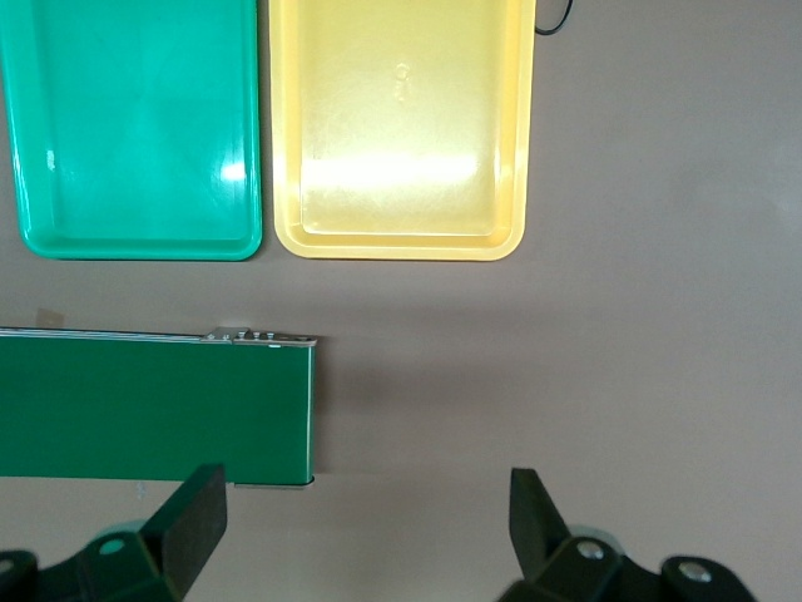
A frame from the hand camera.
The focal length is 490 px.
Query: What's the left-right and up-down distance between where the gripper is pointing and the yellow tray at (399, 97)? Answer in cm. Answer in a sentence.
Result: To line the gripper up with the yellow tray at (399, 97), it should move 1 cm to the right and 24 cm up.
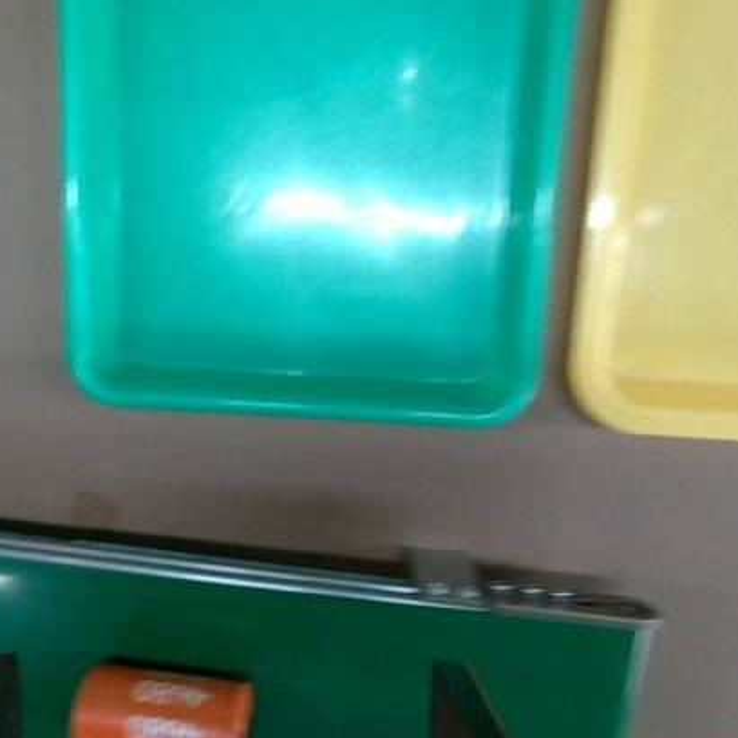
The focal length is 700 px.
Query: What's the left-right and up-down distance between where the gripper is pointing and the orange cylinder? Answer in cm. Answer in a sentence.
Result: To line the gripper up with the orange cylinder, it should move 6 cm to the left and 11 cm down.
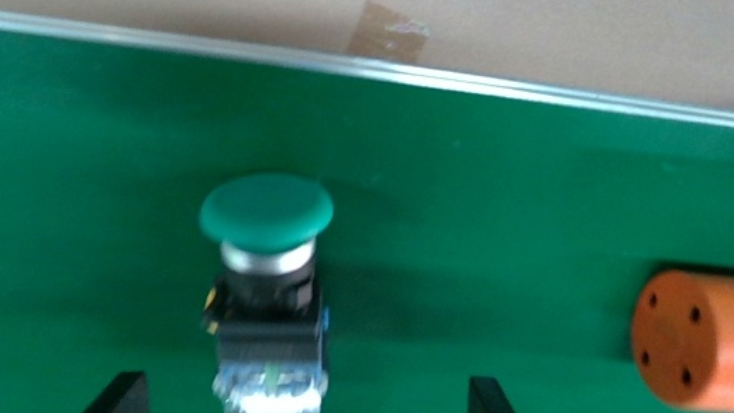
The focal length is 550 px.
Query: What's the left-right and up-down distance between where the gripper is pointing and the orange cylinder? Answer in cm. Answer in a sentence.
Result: To line the gripper up with the orange cylinder, it should move 13 cm to the right and 1 cm up.
